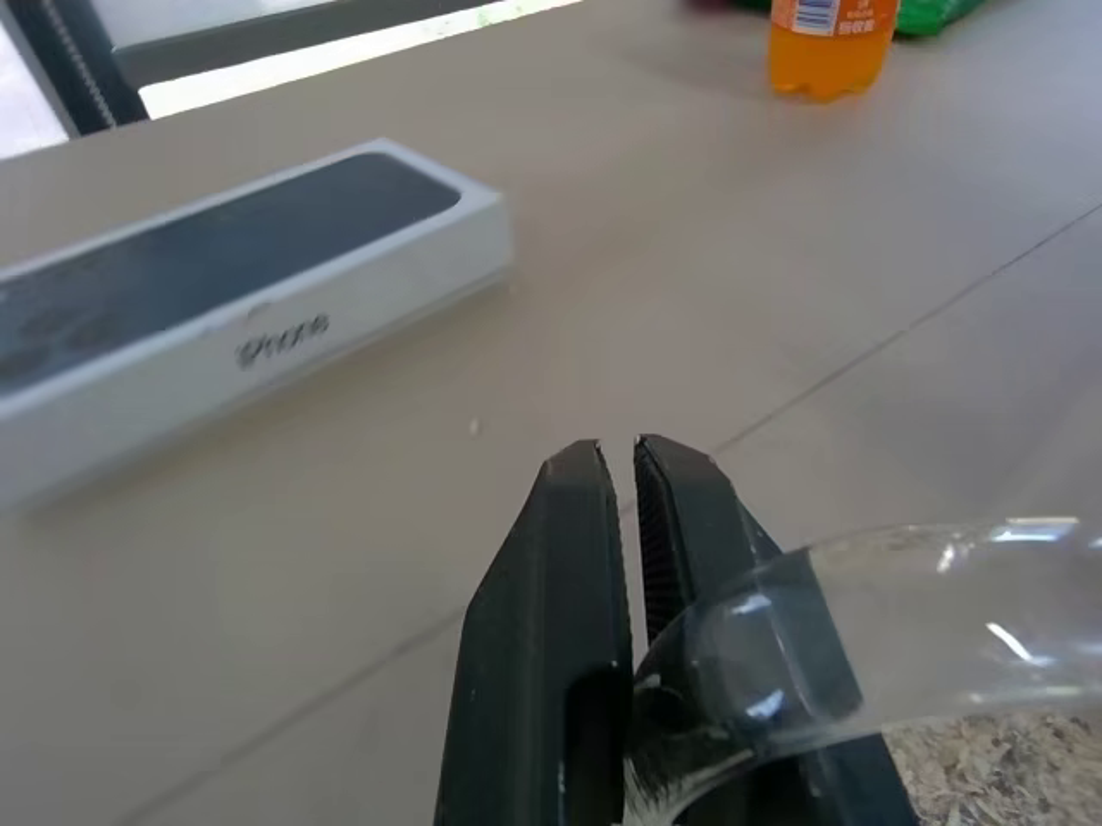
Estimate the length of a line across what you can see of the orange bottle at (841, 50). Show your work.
True span: about 5.8 cm
Edges: (770, 50), (887, 50)
Span in pixels = 887 - 770 = 117 px
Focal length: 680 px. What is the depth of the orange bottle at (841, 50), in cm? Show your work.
Distance = focal length * true span / span in pixels = 680 * 5.8 / 117 = 33.7 cm
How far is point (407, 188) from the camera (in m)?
0.25
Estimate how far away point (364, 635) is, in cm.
15.2
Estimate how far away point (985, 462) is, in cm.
17.2
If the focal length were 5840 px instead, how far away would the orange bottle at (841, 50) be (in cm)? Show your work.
Distance = focal length * true span / span in pixels = 5840 * 5.8 / 117 = 289.5 cm
